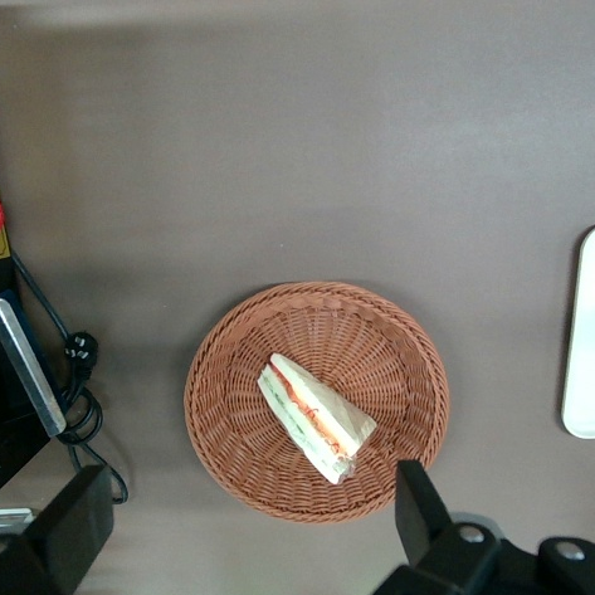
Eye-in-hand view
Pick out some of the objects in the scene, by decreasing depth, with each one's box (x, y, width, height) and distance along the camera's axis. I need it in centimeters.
- brown wicker basket: [185, 282, 264, 240]; 55.8 cm
- wrapped sandwich: [258, 353, 118, 131]; 48.6 cm

